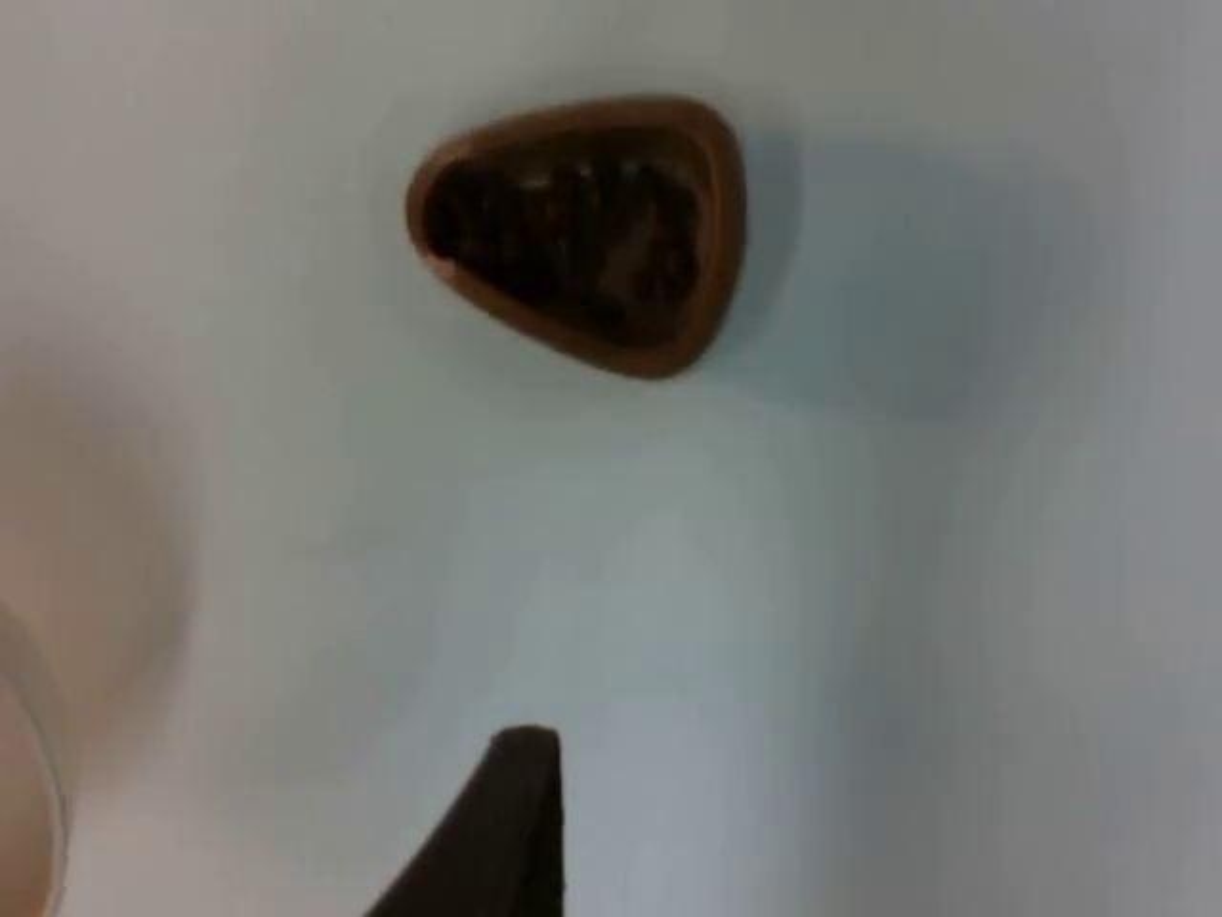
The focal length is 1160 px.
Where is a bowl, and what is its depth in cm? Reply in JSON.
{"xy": [587, 220], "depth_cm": 33.9}
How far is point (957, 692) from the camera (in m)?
0.346
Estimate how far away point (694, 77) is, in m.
0.341
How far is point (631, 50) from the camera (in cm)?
34.2
